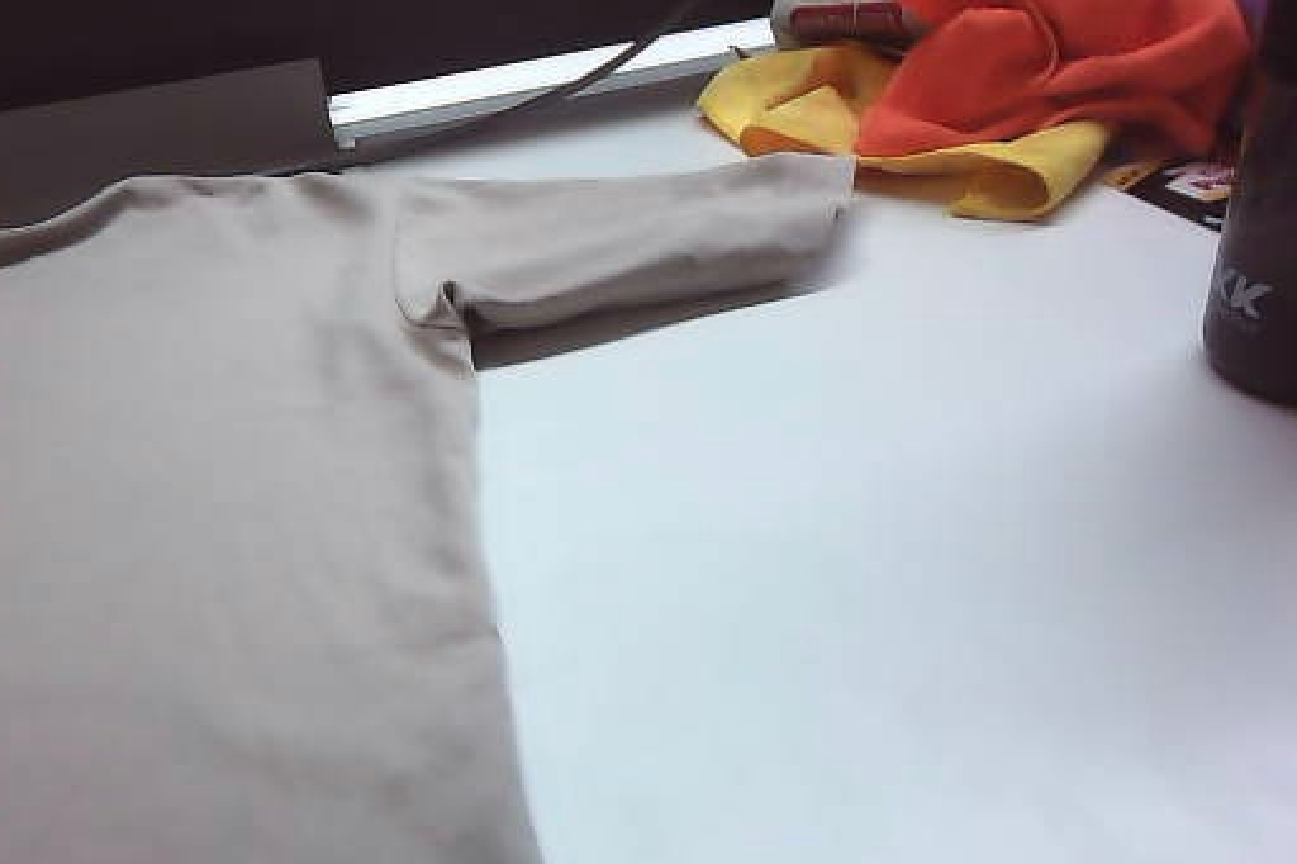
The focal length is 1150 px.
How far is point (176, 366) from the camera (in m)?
0.526
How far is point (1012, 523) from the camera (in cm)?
35.9
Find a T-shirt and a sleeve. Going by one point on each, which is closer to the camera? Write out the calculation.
T-shirt: at (100, 690), depth ≈ 35.0 cm
Sleeve: at (500, 254), depth ≈ 57.0 cm
Depths: 35.0 < 57.0
Closer to the camera: T-shirt
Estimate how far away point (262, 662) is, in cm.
35.0
